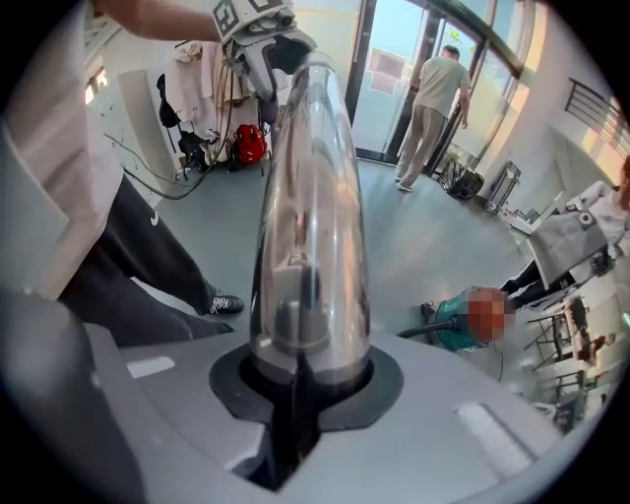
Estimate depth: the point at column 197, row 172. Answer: 5.0 ft.
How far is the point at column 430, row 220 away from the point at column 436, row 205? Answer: 1.5 ft.
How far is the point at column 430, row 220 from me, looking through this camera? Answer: 4.4 ft.
